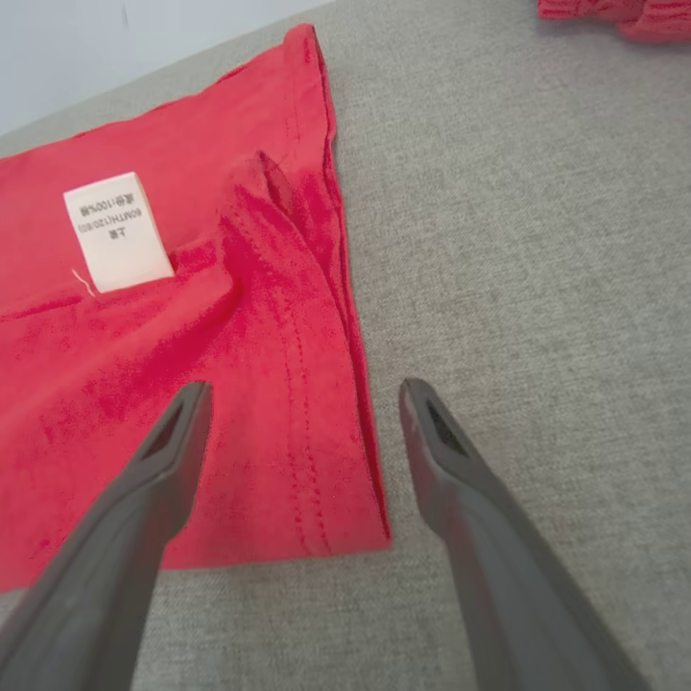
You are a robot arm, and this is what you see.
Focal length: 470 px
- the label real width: 2.7cm.
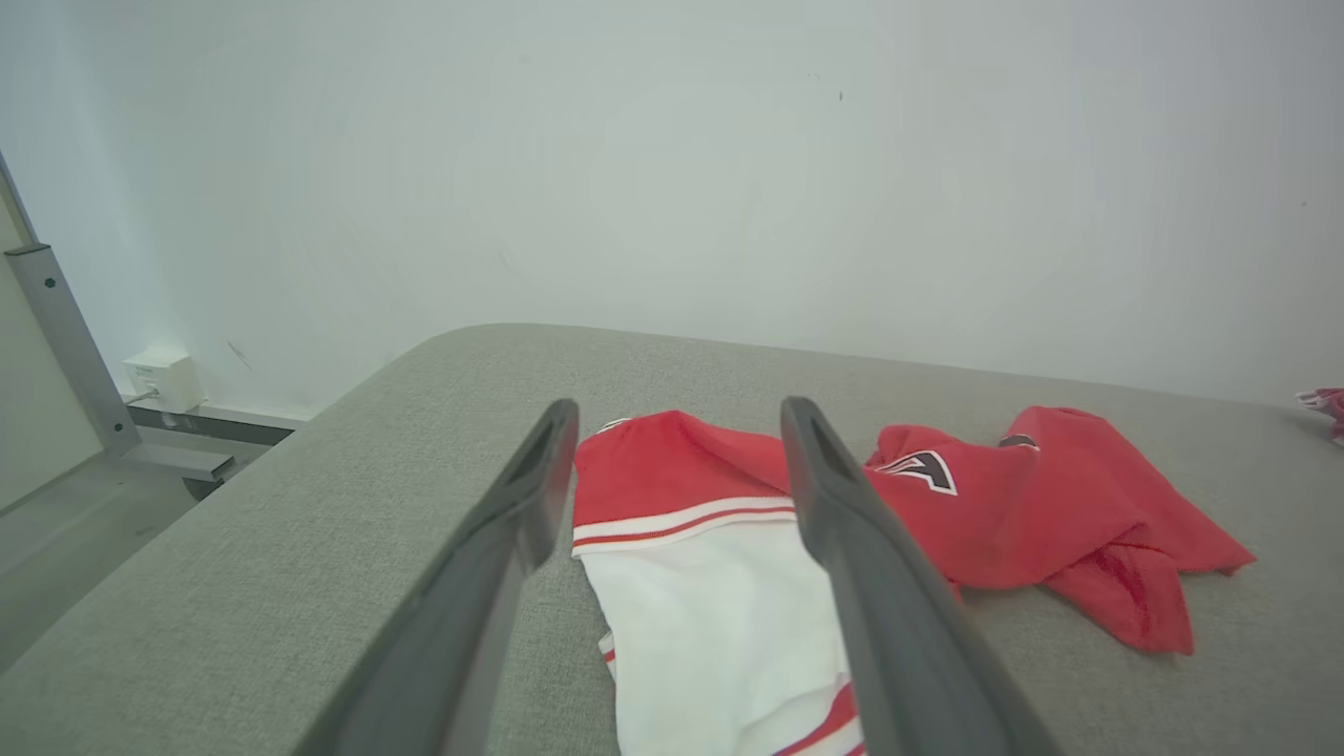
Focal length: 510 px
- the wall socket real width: 10.5cm.
